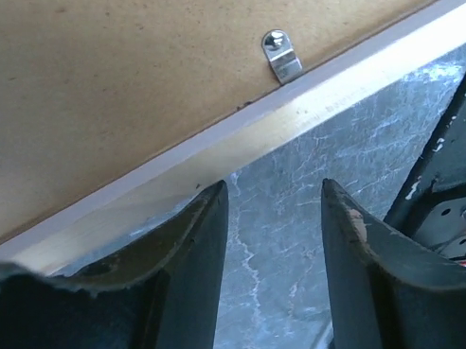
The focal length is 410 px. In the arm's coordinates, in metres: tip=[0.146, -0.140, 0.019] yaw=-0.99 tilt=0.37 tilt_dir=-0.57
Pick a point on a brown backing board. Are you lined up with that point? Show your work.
Brown backing board: at (72, 21)
Spot straight below the gripper: (259, 158)
Error right in the image ~ -0.046 m
Error up in the image ~ 0.072 m
Image right, in the arm's axes = (cos(yaw), sin(yaw)) = (cos(-0.99), sin(-0.99)) = (0.549, -0.836)
Image up, in the arm's axes = (-sin(yaw), cos(yaw)) = (0.836, 0.549)
Move = error right * image right + error up * image up = -0.046 * (0.549, -0.836) + 0.072 * (0.836, 0.549) = (0.035, 0.078) m
Goal = tip + move = (0.146, -0.140) + (0.035, 0.078) = (0.181, -0.062) m
Length of the move = sqrt(0.035**2 + 0.078**2) = 0.085 m
Lined up (within 0.02 m)? 0.085 >= 0.02, so no
